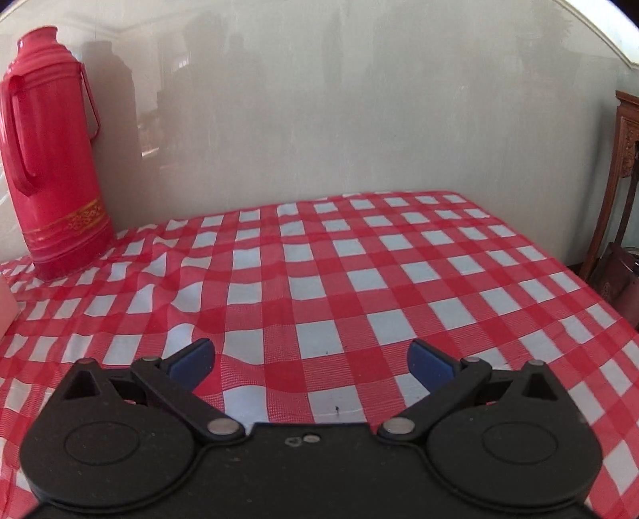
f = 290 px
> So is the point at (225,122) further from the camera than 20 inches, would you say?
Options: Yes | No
No
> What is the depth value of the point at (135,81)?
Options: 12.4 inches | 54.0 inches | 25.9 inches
12.4 inches
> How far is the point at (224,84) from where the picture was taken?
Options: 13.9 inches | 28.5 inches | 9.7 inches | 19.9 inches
13.9 inches
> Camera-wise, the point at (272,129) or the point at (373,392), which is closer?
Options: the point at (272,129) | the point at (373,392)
the point at (373,392)
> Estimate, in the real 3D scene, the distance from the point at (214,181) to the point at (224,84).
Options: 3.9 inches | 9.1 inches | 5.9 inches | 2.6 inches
5.9 inches
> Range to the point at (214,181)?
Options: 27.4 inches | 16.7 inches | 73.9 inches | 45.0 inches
16.7 inches
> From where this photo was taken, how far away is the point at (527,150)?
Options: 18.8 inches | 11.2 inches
18.8 inches
